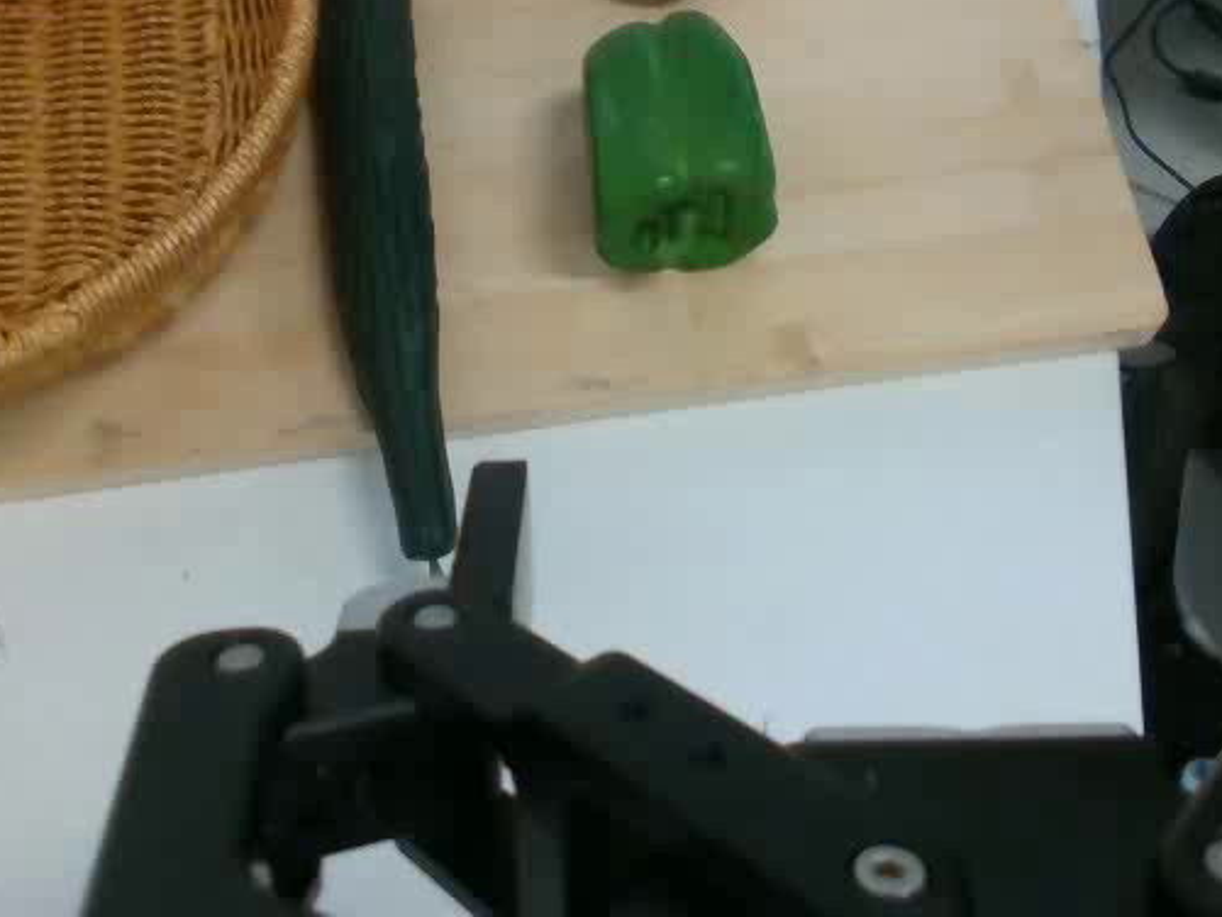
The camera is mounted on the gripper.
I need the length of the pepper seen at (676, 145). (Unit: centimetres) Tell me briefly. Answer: Measured end to end, the pepper seen at (676, 145) is approximately 8.7 cm.
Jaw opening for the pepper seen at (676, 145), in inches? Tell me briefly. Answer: To grasp the pepper seen at (676, 145), the gripper must open about 2.3 in.
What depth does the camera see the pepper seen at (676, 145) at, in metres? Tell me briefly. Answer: Measured from the camera, the pepper seen at (676, 145) is 0.471 m away.
